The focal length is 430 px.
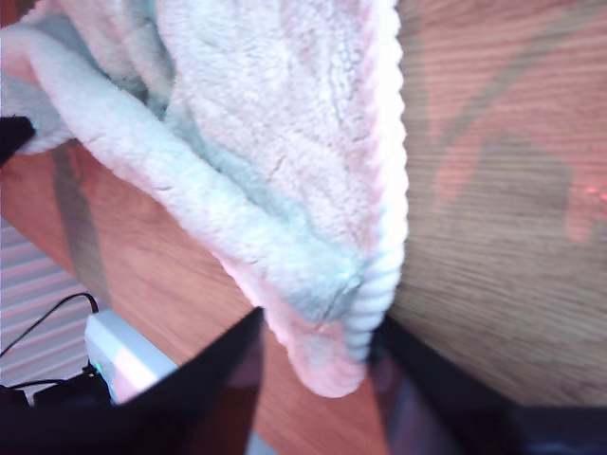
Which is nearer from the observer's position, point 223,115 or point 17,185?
point 223,115

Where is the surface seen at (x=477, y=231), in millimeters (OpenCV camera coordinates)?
(37, 0, 95)

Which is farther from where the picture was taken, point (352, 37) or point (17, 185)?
point (17, 185)

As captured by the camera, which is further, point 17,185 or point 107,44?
point 17,185

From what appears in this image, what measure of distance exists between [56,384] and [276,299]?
16.09 inches

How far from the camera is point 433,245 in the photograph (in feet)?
0.341

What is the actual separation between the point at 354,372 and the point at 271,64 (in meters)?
0.090

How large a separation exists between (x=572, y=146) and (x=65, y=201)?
1.359 feet

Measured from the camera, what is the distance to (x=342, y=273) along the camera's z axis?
0.117 m

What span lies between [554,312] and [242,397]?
0.070 meters

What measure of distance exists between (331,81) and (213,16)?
0.060 meters

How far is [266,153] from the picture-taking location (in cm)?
13.2

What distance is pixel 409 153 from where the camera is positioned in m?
0.103

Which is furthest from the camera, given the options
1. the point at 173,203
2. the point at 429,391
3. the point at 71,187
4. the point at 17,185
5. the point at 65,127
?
the point at 17,185

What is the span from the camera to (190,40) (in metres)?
0.149

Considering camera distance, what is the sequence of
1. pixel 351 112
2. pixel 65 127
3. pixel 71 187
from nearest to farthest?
pixel 351 112 < pixel 65 127 < pixel 71 187

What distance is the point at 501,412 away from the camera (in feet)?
0.188

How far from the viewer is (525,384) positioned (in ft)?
0.313

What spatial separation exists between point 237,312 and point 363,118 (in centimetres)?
11.9

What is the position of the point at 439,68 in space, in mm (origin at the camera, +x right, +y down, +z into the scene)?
(28, -35, 92)

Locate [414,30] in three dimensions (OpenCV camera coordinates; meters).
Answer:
(0.023, -0.044, 0.095)

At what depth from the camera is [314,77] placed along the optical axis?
11.1 cm

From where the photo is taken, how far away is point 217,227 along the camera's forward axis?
0.137 meters
